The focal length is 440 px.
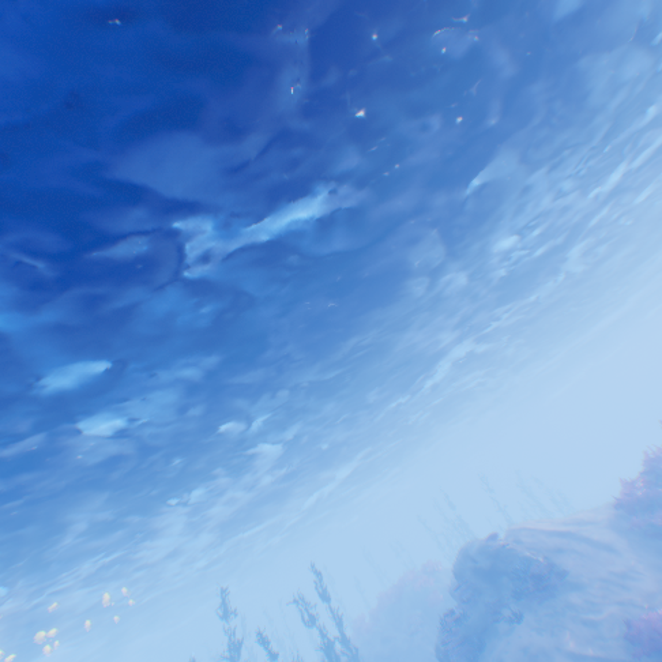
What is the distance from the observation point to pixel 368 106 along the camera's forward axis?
8874 millimetres

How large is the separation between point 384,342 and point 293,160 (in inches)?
455

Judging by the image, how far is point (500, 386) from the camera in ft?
141

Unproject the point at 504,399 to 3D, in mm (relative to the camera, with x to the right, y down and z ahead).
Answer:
(19224, 7623, 51427)

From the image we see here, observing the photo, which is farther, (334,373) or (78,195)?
(334,373)

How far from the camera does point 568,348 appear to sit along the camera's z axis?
152 feet

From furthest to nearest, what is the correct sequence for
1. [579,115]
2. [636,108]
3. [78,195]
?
[636,108]
[579,115]
[78,195]

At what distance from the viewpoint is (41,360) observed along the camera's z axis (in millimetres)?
9225

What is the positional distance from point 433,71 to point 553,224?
39.9ft

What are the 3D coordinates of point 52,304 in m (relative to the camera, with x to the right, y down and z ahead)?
(-5.62, -0.54, 8.26)

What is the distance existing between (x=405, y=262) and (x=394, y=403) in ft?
49.2

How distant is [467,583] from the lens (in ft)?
60.2

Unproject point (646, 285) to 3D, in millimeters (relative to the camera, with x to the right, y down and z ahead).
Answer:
(27609, -4141, 41337)

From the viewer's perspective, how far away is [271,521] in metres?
36.7

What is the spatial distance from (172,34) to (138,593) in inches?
1464

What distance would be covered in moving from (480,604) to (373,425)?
1304cm

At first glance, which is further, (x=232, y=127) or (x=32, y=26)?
(x=232, y=127)

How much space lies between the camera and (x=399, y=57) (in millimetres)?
8381

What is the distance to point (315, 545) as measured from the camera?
6906cm

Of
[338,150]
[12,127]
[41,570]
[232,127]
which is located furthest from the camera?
[41,570]

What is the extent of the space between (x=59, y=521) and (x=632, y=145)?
2567cm

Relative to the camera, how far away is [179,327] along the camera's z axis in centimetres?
1096

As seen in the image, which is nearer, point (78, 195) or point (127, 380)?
point (78, 195)
